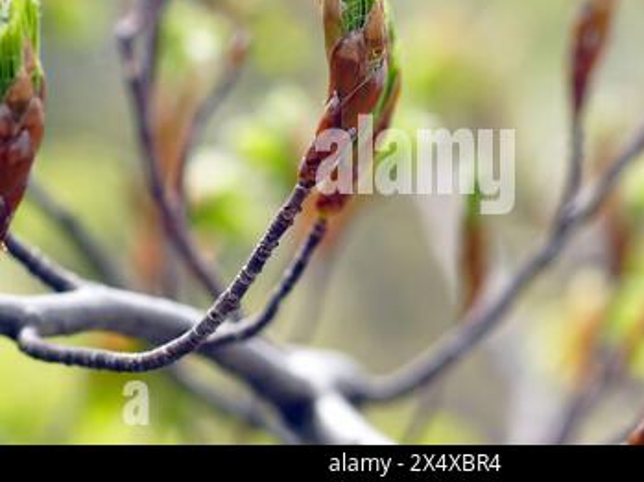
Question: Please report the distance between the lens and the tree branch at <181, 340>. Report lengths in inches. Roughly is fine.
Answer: 6in

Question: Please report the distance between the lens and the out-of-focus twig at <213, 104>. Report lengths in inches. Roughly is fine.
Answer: 8in

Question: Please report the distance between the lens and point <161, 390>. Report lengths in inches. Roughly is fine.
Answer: 11in

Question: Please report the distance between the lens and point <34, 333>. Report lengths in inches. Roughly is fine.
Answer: 6in

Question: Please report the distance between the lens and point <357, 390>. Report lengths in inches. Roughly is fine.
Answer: 9in

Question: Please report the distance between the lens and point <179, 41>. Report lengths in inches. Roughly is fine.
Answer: 10in

